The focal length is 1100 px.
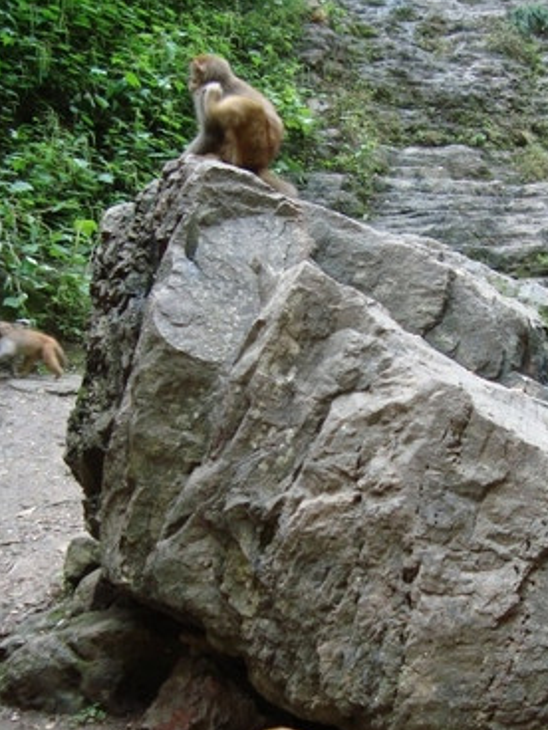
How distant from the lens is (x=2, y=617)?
693 cm

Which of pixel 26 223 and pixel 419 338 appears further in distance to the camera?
pixel 26 223

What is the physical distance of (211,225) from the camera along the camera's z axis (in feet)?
18.4

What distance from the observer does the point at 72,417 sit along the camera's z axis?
252 inches

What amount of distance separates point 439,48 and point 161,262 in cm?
1386

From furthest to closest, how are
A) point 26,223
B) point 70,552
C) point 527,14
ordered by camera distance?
point 527,14
point 26,223
point 70,552

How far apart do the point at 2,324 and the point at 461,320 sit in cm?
668

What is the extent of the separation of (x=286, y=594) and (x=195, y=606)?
1.77 feet

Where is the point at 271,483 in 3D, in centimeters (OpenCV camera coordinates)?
(-1, 53, 487)

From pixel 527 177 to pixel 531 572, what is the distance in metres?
12.0

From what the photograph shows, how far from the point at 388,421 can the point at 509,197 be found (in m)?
10.5

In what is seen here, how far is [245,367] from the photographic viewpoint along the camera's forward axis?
5.04 m

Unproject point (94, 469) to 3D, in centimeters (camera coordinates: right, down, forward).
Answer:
(-99, 58, 610)

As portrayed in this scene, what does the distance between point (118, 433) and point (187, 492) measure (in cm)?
60

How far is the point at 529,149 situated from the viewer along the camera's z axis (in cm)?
1621

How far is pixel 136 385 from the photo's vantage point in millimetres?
5291

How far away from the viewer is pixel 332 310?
197 inches

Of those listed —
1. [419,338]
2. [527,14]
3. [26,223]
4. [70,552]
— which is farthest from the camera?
[527,14]

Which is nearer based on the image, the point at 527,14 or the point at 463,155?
the point at 463,155

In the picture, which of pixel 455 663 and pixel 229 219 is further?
pixel 229 219

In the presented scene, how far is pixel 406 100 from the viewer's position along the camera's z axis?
661 inches

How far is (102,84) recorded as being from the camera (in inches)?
532

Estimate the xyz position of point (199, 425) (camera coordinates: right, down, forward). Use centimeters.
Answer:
(-35, 29, 520)
